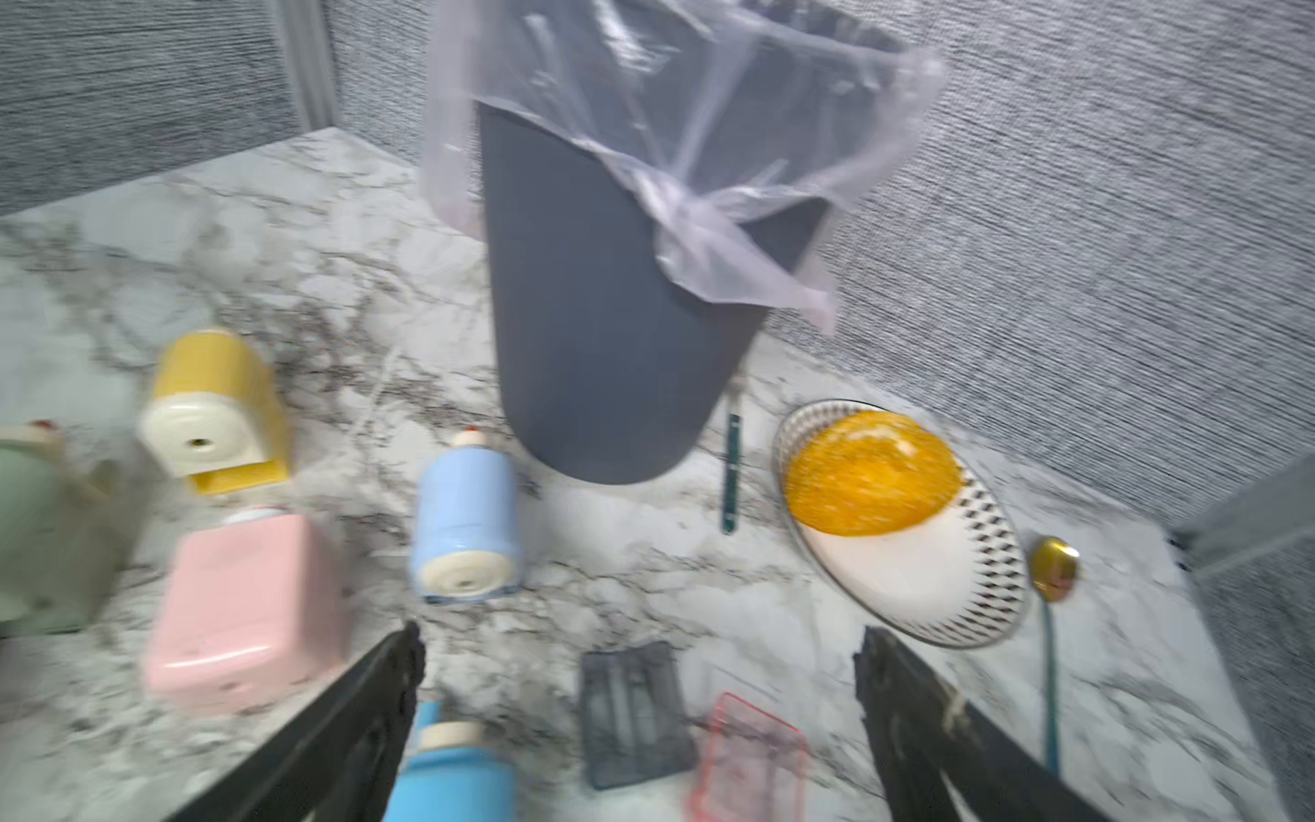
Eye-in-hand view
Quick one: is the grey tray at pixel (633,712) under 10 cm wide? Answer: Yep.
